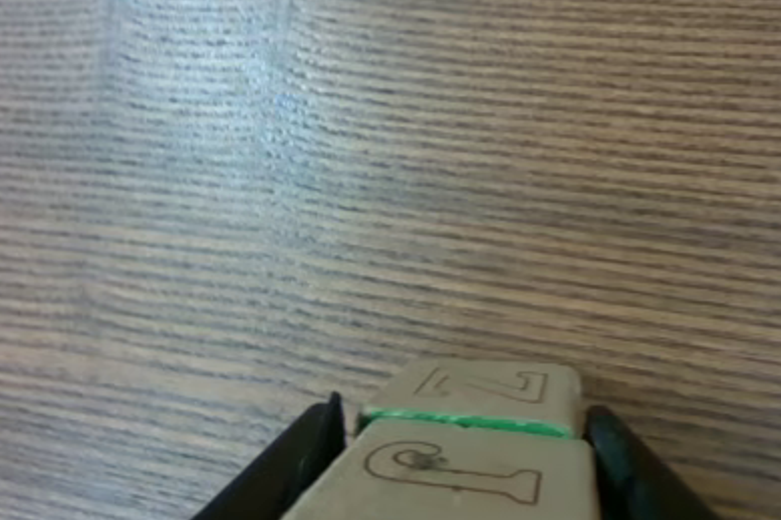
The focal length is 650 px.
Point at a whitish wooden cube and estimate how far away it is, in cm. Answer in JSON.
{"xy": [438, 490], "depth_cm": 6.9}
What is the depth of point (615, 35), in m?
0.115
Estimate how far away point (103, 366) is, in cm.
13.4
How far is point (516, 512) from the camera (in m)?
0.065
